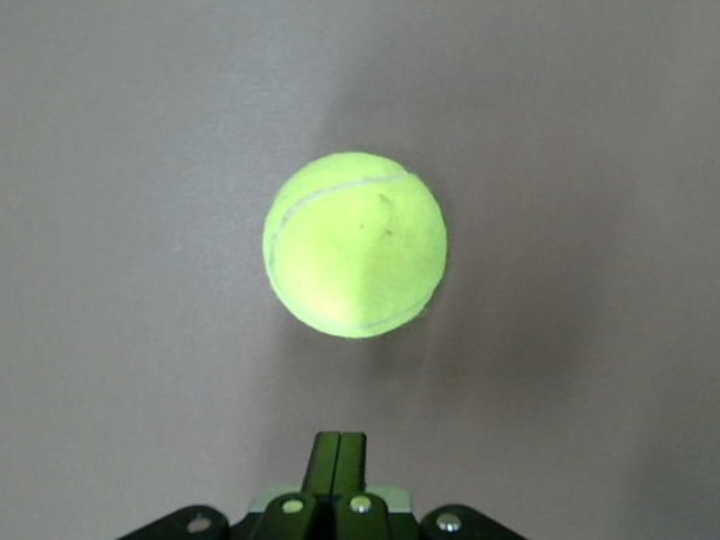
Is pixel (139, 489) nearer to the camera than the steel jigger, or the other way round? The camera can't see the steel jigger from here.
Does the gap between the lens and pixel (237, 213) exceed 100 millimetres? Yes
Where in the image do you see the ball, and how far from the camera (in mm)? (353, 245), 167 millimetres
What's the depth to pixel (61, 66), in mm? 211 millimetres
